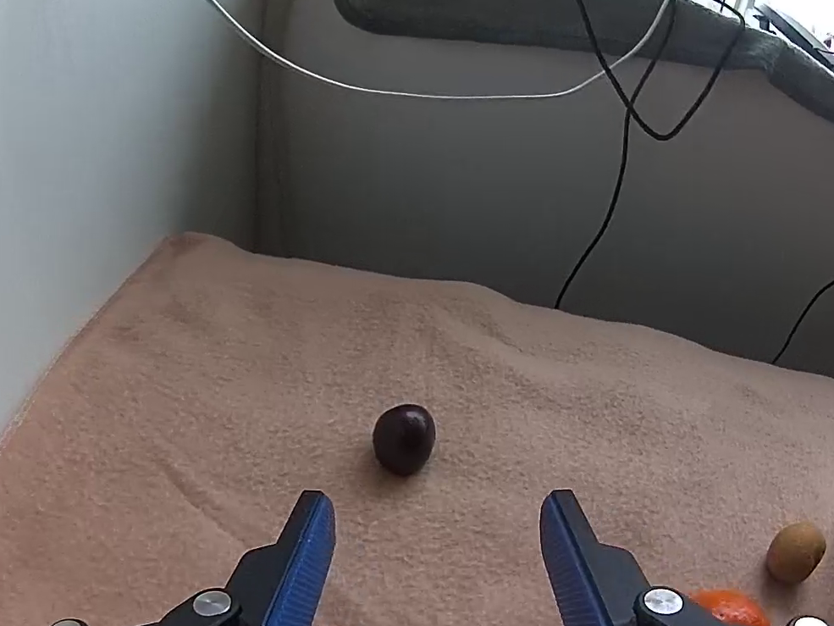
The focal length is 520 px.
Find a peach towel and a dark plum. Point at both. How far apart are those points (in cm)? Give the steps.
Peach towel: pixel (195, 399), depth ≈ 18.8 cm
Dark plum: pixel (404, 440), depth ≈ 17.8 cm
Offset across the image ≈ 8.4 cm
Depth offset = 18.8 - 17.8 = 1.0 cm
Total distance = sqrt(offset across the image^2 + depth offset^2) = sqrt(8.4^2 + 1.0^2) = 8.5 cm
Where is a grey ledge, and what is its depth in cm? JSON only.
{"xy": [533, 18], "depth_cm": 28.5}
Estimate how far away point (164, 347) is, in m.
0.202
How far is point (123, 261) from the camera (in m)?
0.219
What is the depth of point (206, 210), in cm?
30.7
